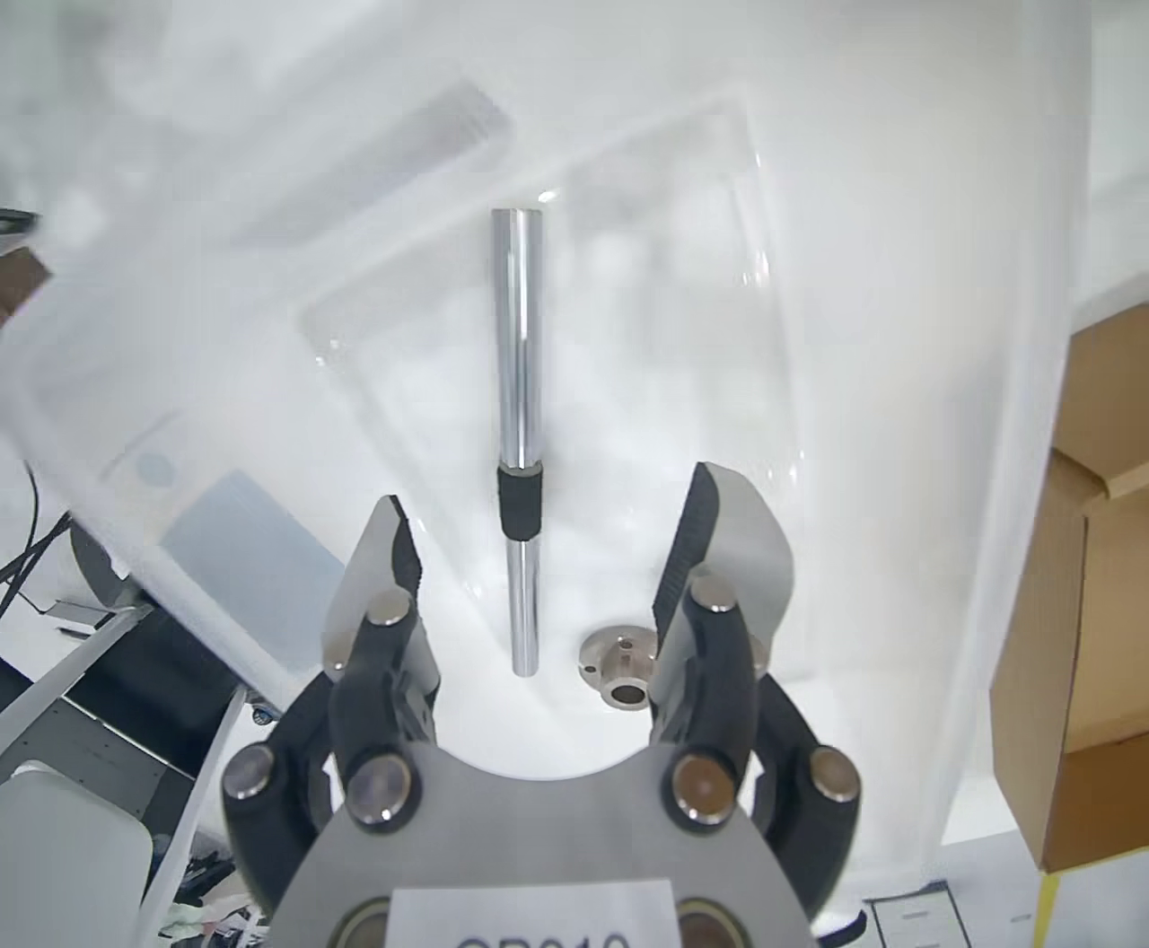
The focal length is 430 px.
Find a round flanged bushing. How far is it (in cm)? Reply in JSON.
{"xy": [619, 674], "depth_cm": 24.0}
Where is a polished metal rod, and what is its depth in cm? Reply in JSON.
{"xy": [520, 359], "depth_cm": 17.2}
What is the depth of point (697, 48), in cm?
11.5
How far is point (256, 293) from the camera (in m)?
0.170
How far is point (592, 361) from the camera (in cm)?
17.0
